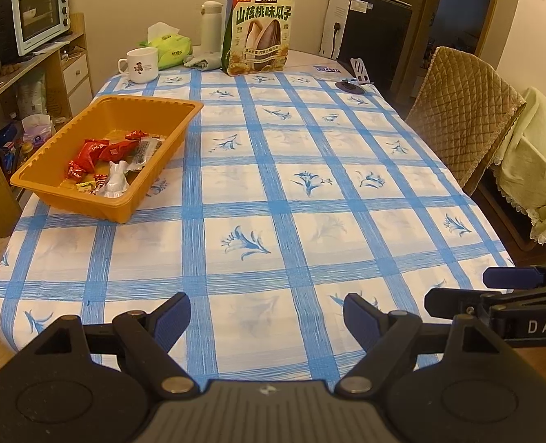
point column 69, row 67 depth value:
1012 millimetres
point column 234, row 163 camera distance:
474 millimetres
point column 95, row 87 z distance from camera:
1326 millimetres
